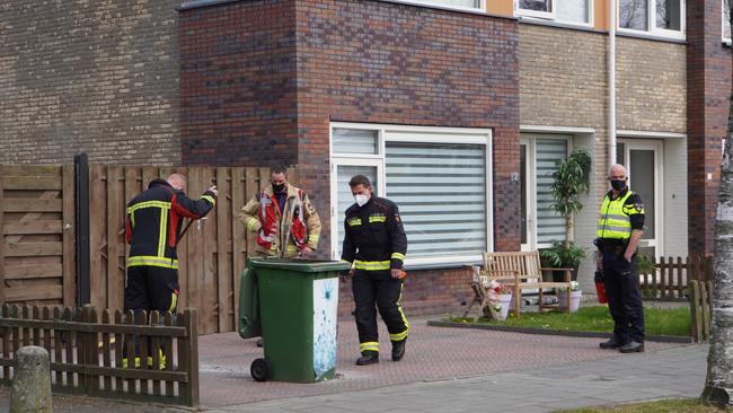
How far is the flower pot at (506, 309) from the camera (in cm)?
1625.0
